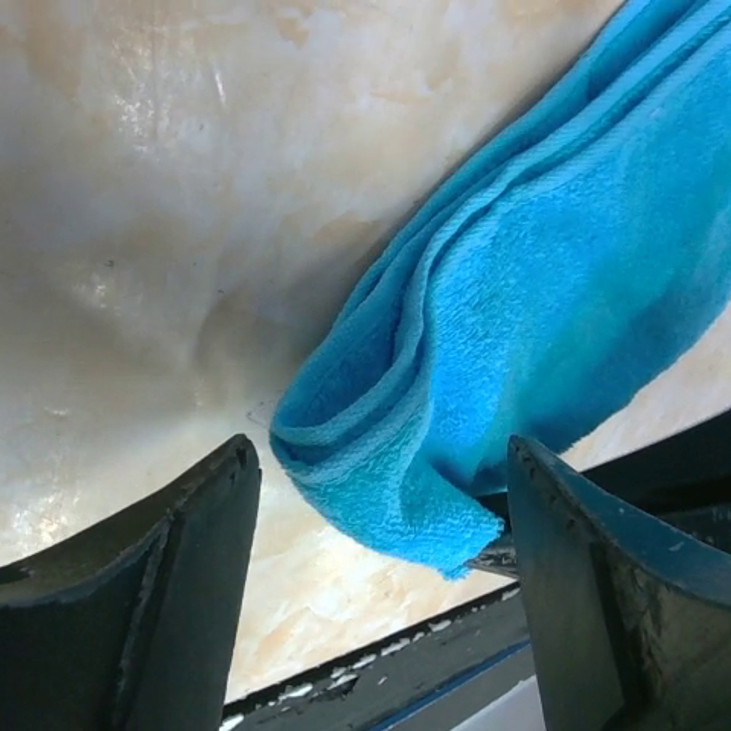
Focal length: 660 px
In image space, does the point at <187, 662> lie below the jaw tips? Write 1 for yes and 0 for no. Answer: 1
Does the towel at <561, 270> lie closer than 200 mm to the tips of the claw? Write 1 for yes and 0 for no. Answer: 1
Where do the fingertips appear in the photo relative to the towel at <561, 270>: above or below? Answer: below
